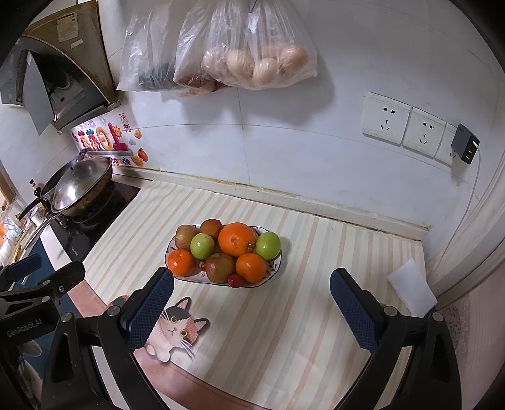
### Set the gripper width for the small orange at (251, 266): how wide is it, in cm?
Roughly 6.3 cm

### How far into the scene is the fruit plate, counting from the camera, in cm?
Roughly 41.7 cm

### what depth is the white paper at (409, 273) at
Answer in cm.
Roughly 34.2 cm

